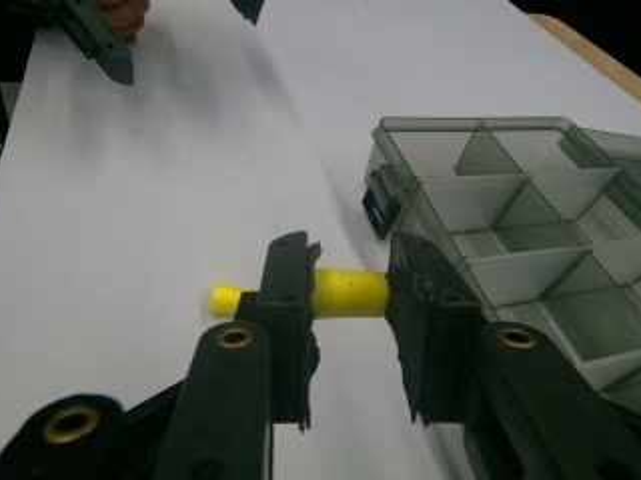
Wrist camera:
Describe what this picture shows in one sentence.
A dark gripper is positioned around a small yellow cylindrical object on a white surface, beside a clear plastic box with compartments.

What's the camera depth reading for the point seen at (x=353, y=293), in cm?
10.1 centimetres

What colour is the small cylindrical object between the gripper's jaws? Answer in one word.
Yellow

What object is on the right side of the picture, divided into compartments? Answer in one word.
Box

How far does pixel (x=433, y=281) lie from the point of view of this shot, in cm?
8.4 centimetres

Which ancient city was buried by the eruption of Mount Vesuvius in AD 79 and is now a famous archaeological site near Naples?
Pompeii

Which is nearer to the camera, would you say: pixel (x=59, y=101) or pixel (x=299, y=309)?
pixel (x=299, y=309)

